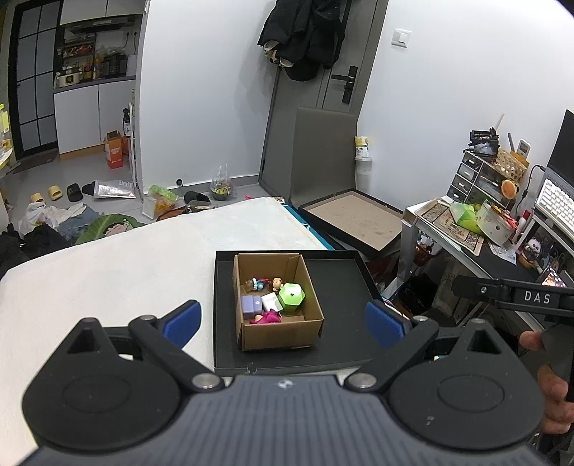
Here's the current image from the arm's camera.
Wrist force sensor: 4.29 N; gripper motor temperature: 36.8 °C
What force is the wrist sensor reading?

The wrist force sensor reads 4.29 N.

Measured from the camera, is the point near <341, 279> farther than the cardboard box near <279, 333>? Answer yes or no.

Yes

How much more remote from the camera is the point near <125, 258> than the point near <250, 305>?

It's 10.0cm deeper.

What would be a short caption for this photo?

Gripper facing an open box of colourful items

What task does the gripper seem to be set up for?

Picking items from an open box

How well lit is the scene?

Brightly and evenly lit

